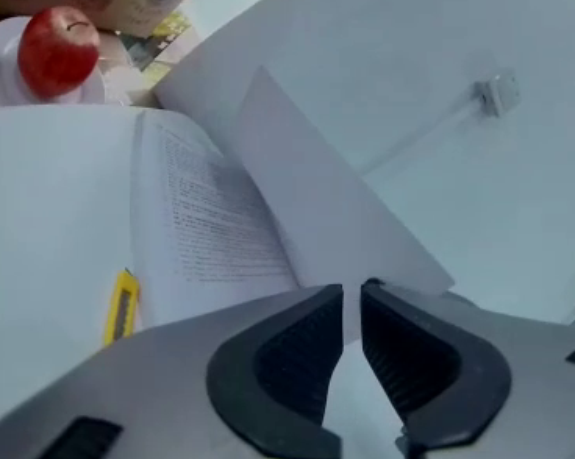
Ranking the point at [188, 250] and the printed page located at [196, 216] by depth, the farther comes out as the printed page located at [196, 216].
The distance of the point at [466, 272] from the printed page located at [196, 216] is about 69cm.
Measured from the camera, the closer of the point at [458, 275] and the point at [503, 156] is the point at [503, 156].
The point at [233, 300] and the point at [513, 69] differ in depth, and the closer of them is the point at [233, 300].
The depth at the point at [397, 135] is 37cm.
The point at [466, 272] is at a depth of 56cm.
